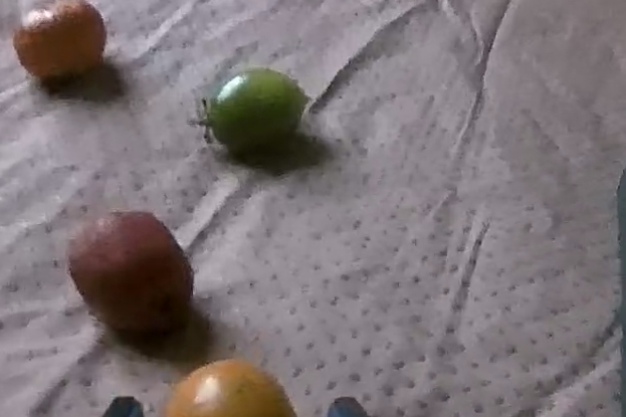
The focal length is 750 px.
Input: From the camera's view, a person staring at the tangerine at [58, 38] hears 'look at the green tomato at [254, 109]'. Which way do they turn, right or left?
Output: Right.
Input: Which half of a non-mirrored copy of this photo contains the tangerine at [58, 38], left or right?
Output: Left.
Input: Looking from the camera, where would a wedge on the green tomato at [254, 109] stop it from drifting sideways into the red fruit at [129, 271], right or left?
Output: Left.
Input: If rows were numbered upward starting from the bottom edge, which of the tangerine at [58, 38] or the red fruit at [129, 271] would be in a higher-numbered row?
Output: The tangerine.
